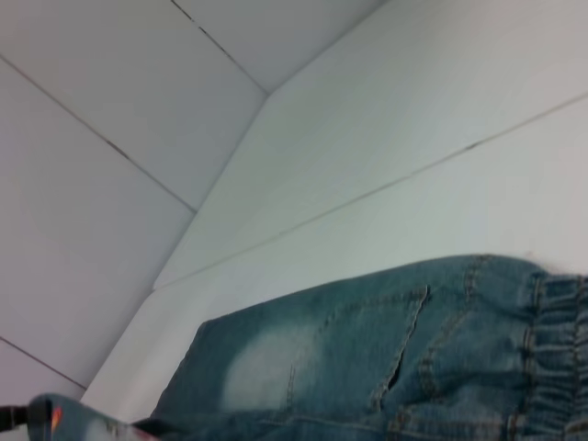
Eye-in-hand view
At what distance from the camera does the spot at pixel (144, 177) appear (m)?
about 1.081 m
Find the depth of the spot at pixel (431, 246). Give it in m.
about 0.453 m
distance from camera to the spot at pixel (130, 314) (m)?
about 1.008 m
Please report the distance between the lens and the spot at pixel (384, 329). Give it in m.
about 0.425 m
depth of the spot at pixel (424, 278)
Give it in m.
about 0.427 m
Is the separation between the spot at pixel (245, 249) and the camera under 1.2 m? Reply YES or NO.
YES
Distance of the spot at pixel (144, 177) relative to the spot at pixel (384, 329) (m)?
about 0.769 m
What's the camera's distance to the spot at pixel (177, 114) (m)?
about 1.158 m
